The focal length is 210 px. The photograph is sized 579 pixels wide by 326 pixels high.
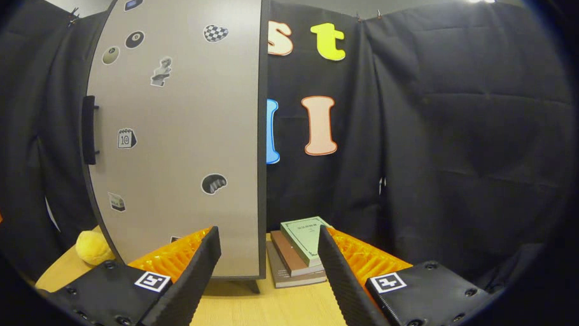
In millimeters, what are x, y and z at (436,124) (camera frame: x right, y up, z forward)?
(581, 151, 632)

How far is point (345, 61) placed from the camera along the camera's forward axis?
1002 mm

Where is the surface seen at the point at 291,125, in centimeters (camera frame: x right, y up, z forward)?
(1.2, 20.3, 97.2)

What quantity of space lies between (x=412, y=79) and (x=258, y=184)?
804 millimetres

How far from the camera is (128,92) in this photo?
261 millimetres

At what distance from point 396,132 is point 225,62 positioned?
0.745 m

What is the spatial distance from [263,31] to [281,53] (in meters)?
0.684

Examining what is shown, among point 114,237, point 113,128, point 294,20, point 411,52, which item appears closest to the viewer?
point 113,128

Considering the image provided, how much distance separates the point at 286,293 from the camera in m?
0.486

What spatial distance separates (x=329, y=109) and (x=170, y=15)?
2.880ft

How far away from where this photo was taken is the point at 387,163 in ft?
2.686

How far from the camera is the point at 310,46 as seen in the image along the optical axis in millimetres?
942

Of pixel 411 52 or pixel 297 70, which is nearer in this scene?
pixel 411 52

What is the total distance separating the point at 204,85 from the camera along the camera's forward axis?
0.301 metres

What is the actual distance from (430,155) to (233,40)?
78.2cm

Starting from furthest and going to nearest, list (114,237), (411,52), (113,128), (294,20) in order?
(294,20), (411,52), (114,237), (113,128)

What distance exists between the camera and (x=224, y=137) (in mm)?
332

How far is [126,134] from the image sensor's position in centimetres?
27.9

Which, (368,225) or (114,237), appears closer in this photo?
(114,237)

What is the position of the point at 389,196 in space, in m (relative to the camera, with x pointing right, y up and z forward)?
(0.434, -0.170, 0.799)

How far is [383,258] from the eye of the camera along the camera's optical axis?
101 millimetres

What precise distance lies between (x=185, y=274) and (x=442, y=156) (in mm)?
840
